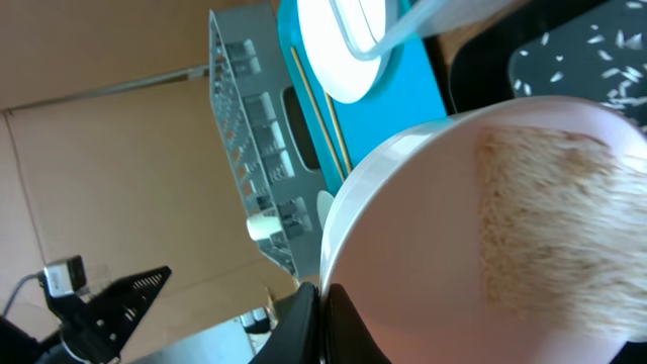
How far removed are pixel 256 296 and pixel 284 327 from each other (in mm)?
1140

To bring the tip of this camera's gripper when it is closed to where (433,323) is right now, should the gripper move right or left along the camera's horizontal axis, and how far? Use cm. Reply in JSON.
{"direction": "right", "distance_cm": 4.8}

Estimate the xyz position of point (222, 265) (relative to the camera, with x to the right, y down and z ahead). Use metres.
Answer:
(-0.324, 0.282, 1.086)

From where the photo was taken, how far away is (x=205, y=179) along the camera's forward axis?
1.077m

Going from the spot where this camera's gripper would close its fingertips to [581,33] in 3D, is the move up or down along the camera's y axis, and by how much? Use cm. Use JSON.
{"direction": "up", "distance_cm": 11.1}

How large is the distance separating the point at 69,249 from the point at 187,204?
342mm

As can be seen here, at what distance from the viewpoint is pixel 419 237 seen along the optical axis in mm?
131

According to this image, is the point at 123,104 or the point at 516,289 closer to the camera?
the point at 516,289

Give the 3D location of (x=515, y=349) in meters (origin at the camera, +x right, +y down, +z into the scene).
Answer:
(0.080, 0.070, 0.134)

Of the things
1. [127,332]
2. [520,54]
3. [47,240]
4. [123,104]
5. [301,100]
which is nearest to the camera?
[520,54]

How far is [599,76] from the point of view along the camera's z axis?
16.8 centimetres

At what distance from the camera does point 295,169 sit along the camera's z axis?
56.0cm

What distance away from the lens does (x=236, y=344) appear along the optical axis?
220.3cm

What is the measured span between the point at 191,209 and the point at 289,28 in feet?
2.401

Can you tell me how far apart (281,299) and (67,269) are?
84.3 centimetres

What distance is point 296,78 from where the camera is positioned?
1.764ft

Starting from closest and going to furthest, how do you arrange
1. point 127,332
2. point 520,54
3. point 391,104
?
point 520,54 < point 391,104 < point 127,332

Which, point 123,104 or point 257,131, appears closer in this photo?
point 257,131

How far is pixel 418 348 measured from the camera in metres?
0.132

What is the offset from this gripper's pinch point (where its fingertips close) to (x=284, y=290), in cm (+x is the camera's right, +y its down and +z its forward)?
(-12.7, 35.4, 106.2)

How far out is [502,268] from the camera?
0.139 m

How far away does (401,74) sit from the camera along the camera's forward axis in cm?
31.3

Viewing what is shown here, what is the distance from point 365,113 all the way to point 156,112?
0.884m

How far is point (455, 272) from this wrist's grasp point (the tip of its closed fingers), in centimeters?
7.4

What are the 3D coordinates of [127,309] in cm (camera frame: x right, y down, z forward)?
(-23.1, 15.5, 38.9)

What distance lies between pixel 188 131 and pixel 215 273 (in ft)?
1.554

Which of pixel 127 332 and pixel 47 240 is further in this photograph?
pixel 47 240
